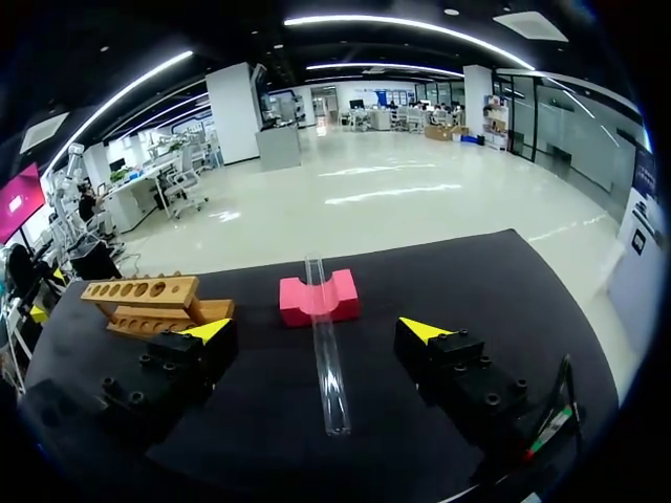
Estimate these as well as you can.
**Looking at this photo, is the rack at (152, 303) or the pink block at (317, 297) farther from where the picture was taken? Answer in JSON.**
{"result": "pink block"}

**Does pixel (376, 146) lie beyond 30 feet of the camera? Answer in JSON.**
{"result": false}

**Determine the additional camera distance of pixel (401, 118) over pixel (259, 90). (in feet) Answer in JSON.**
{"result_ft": 4.0}

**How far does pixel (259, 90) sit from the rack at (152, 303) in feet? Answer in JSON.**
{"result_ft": 18.3}

